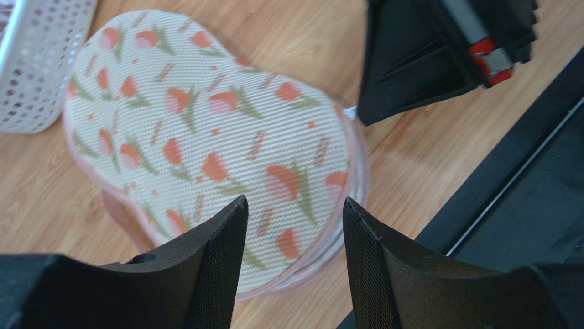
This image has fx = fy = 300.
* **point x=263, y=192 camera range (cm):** 21.8
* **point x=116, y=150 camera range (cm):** 26.9
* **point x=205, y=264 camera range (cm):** 8.0
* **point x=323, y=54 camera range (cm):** 27.5
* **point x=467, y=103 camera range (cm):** 22.8
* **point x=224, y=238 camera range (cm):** 10.1
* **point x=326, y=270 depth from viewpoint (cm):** 24.3
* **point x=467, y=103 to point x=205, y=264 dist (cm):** 22.9
